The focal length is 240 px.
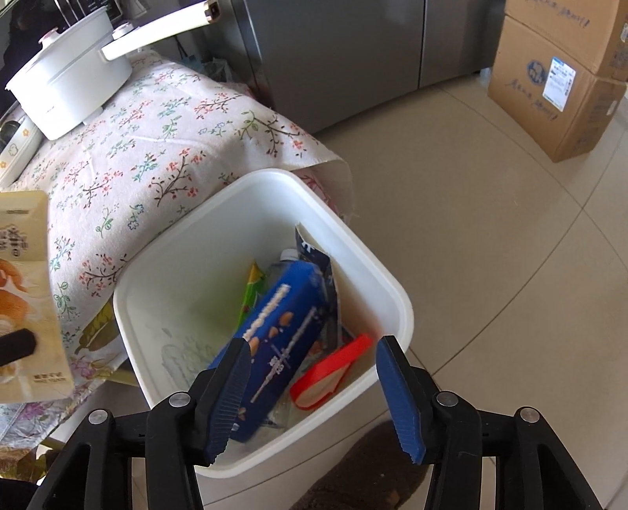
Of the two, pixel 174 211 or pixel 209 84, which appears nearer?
pixel 174 211

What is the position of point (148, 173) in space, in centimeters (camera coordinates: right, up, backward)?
(-15.9, 8.5, -22.6)

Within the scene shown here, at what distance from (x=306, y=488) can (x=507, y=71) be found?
111.2 cm

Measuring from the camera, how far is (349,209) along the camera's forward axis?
15.95 inches

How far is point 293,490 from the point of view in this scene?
359mm

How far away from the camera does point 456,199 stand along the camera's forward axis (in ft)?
1.72

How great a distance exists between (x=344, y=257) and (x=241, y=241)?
0.13 metres

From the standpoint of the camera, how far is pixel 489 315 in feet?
1.39

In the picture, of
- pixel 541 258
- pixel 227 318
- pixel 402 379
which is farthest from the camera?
pixel 541 258

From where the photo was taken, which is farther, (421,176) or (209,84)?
(421,176)

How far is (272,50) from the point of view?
373 millimetres

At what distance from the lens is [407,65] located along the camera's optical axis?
0.54 m

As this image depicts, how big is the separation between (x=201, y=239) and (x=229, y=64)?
1.630 ft

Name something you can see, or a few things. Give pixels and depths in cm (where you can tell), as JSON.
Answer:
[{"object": "green wrapper", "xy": [251, 290], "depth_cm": 34.4}, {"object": "floral cloth", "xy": [169, 130], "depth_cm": 25.5}, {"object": "blue box", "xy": [283, 337]}, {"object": "white bin", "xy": [397, 290], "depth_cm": 20.3}]

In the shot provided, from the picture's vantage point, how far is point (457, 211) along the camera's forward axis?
512mm

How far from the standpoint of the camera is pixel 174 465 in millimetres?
48

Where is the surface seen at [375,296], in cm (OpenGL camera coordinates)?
(5.2, -2.8, -23.6)

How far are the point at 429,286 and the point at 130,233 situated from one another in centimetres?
44.5
